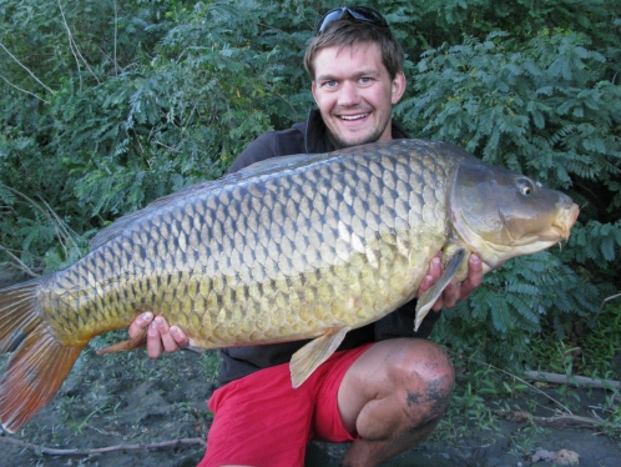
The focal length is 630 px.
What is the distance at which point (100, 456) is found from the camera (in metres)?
2.03

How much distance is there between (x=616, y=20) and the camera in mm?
3303

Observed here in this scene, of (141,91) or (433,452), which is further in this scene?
(141,91)

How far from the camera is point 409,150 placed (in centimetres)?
145

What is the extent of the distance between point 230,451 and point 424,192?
83 cm

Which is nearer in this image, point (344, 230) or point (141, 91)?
point (344, 230)

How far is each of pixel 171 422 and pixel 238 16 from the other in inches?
77.9

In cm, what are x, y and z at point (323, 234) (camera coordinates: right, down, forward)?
(3, 0, 139)

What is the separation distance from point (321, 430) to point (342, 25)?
1.19 m

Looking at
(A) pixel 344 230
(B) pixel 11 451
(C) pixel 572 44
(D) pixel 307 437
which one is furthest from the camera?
(C) pixel 572 44

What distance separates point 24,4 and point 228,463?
3532 millimetres

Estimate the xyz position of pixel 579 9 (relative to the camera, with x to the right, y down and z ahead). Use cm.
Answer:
(151, -126, 361)

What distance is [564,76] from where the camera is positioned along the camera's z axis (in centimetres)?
278

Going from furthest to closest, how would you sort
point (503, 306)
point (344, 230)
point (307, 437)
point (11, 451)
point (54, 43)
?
point (54, 43) > point (503, 306) > point (11, 451) > point (307, 437) > point (344, 230)

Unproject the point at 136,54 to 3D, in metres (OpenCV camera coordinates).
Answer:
(-1.10, -1.13, 3.96)

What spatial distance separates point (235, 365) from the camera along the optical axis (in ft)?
6.08

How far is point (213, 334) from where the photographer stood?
148cm

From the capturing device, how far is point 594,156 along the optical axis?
2893 mm

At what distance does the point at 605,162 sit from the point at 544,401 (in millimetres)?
1155

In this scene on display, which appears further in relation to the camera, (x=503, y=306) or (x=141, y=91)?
(x=141, y=91)

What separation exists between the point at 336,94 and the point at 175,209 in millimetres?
670

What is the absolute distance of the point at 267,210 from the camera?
4.63 feet

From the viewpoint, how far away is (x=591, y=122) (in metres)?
2.93
